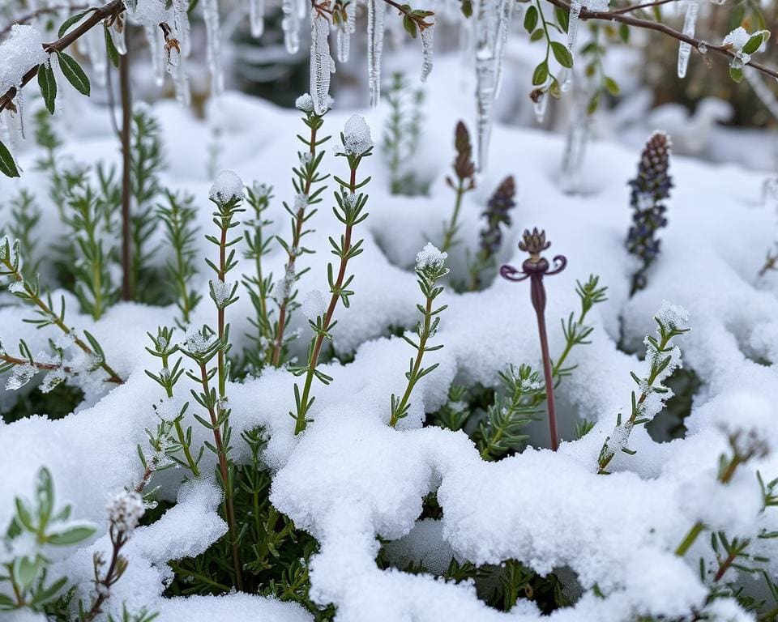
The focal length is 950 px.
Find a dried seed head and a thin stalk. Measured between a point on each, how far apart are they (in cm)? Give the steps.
Dried seed head: at (463, 153), depth ≈ 58.5 cm
Thin stalk: at (328, 315), depth ≈ 43.6 cm
Gap in the image plane ≈ 12.4 cm
Depth gap = 58.5 - 43.6 = 14.9 cm
Total distance = sqrt(gap in the image plane^2 + depth gap^2) = sqrt(12.4^2 + 14.9^2) = 19.4 cm
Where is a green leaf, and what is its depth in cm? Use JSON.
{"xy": [47, 86], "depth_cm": 44.5}
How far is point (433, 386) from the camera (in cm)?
50.1
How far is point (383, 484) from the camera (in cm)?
42.8
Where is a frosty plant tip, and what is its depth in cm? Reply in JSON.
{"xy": [539, 304], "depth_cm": 46.1}
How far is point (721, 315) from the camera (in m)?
0.55
